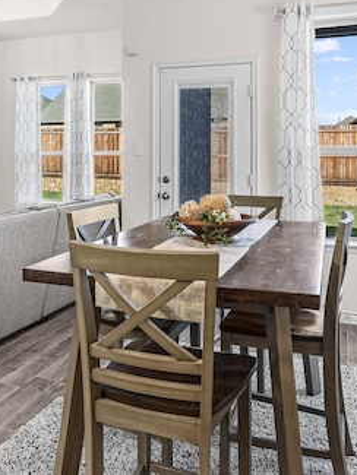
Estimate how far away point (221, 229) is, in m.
2.104
